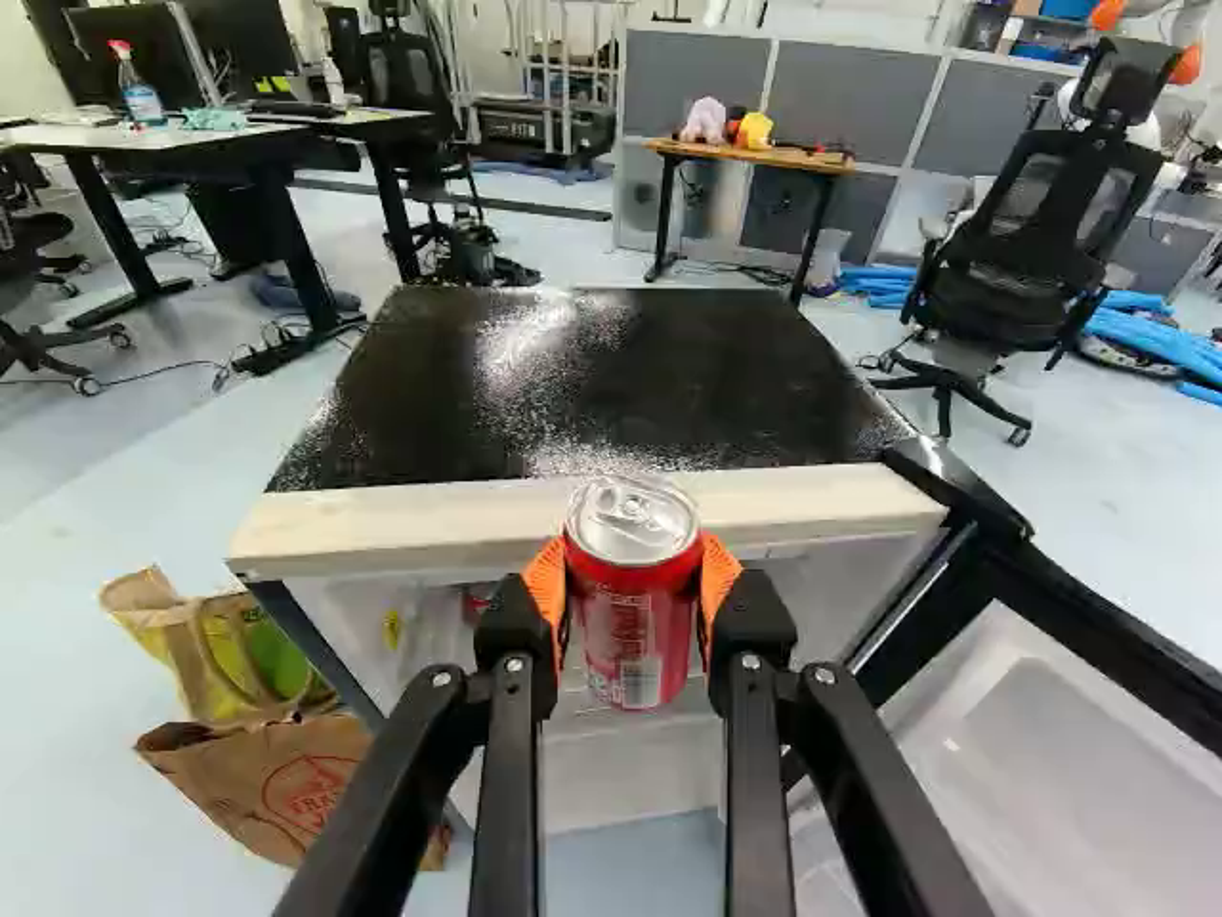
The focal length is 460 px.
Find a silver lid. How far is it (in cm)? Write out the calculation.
Position in the image: (625, 520)
Endpoints: (568, 515), (698, 526)
Span in pixels = √((698 − 568)² + (526 − 515)²) = 130 px
Actual span ≈ 5.0 cm
Depth = focal length × actual span ÷ span in pixels = 460 × 5.0 ÷ 130 = 17.7 cm
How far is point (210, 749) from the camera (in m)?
0.586
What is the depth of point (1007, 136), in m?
2.332
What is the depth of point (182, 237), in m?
2.888
